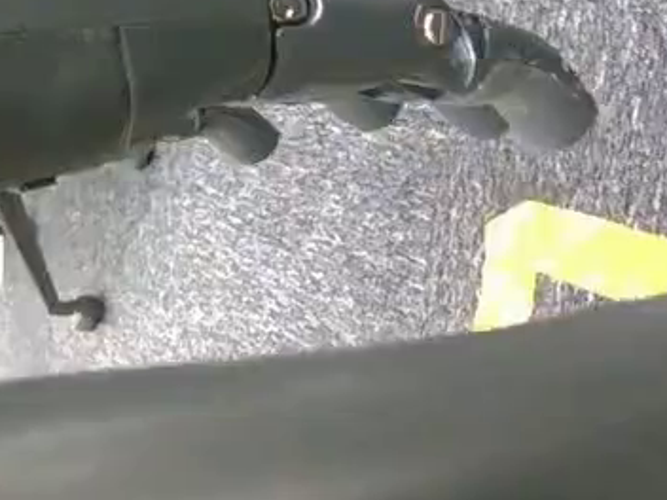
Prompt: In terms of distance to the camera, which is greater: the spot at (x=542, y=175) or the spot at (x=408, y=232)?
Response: the spot at (x=408, y=232)

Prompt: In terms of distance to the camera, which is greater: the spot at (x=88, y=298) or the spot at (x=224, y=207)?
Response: the spot at (x=88, y=298)

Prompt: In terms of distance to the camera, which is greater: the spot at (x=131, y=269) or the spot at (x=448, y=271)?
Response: the spot at (x=131, y=269)

